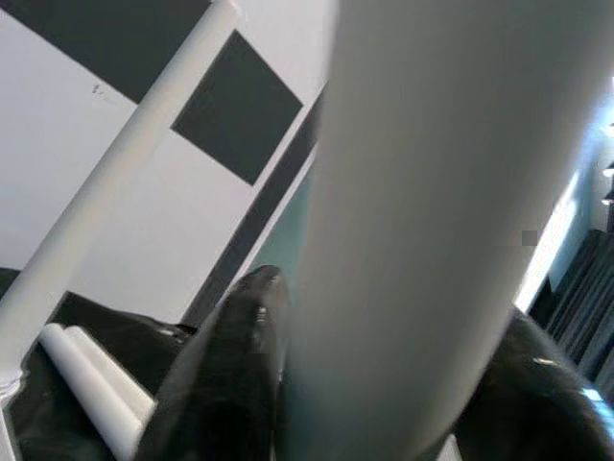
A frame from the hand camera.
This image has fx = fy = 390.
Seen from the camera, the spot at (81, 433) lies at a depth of 31.9 cm.
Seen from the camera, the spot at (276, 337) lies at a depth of 6.9 cm.
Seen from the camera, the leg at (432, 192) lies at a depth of 5.6 cm.
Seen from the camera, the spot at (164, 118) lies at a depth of 29.6 cm.
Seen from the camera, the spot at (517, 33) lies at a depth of 4.7 cm.
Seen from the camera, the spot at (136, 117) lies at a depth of 28.8 cm.
